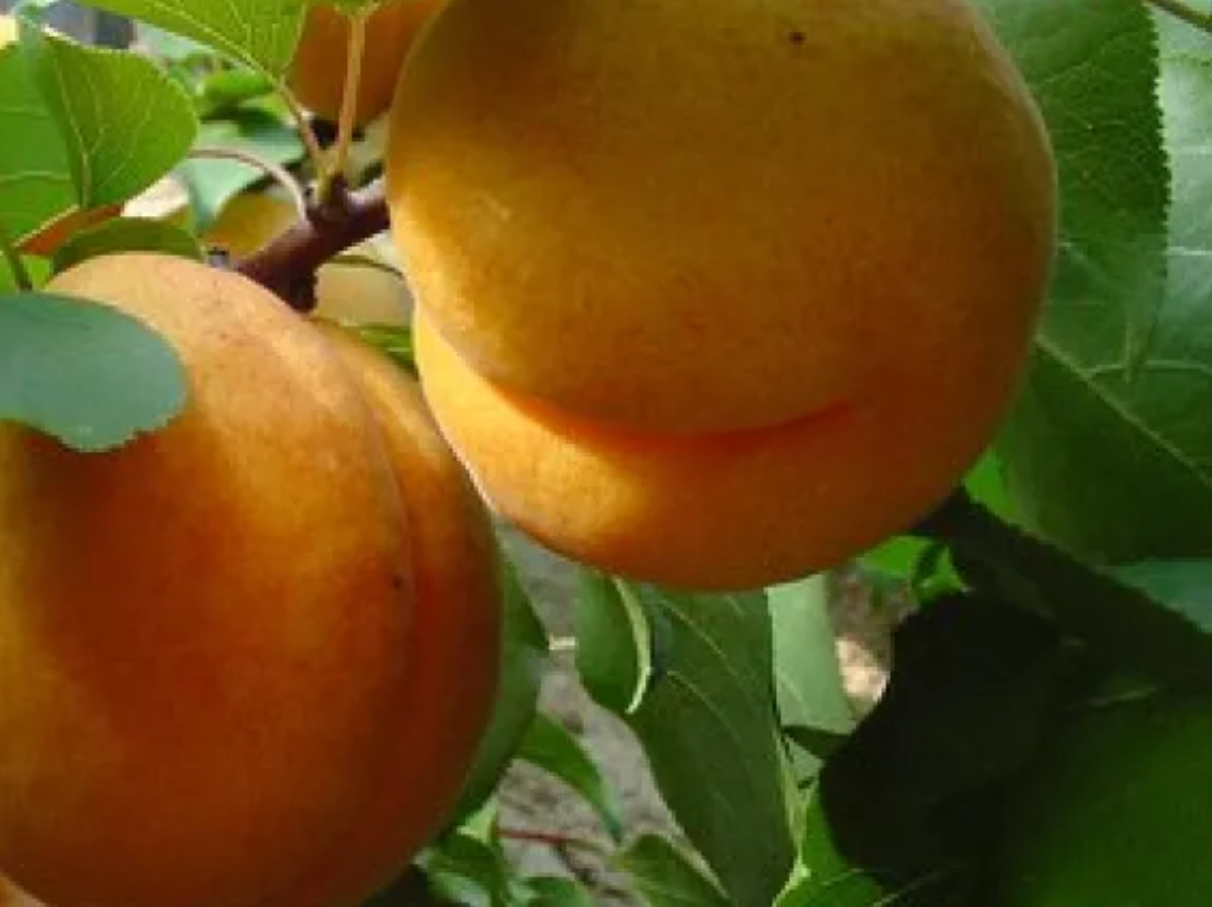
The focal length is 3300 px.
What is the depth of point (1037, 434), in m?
0.323
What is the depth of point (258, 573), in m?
0.248
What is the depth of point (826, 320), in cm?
24.2
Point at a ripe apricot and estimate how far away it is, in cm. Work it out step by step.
Location: (719, 477)
Edges: (475, 477), (977, 455)
Size in the image = sqrt((977 - 475)^2 + (477 - 455)^2) = 502 px
Physical size ≈ 3.9 cm
Depth = focal length * physical size / size in the image = 3300 * 3.9 / 502 = 25.6 cm
